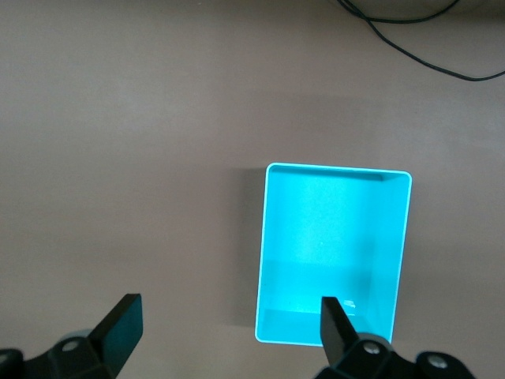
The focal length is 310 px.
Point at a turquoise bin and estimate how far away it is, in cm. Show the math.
Pixel: (335, 220)
Edges: (261, 251), (400, 261)
Size in pixels = sqrt((400 - 261)**2 + (261 - 251)**2) = 139 px
True size ~ 25.9 cm
Distance = focal length * true size / size in pixels = 310 * 25.9 / 139 = 57.8 cm
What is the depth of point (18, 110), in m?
0.608
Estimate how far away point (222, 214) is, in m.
0.618
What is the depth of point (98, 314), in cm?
65.5
